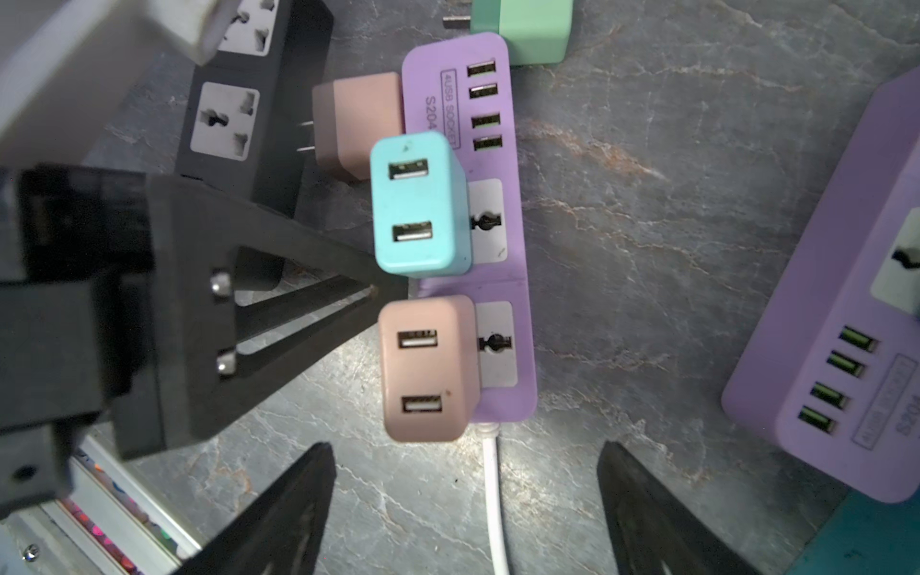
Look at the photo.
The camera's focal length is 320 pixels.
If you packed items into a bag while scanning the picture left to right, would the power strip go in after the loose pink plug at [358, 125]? yes
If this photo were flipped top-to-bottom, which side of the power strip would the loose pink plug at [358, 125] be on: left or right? left
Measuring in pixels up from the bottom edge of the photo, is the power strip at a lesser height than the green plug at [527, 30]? yes
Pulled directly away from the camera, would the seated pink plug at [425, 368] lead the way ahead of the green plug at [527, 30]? no
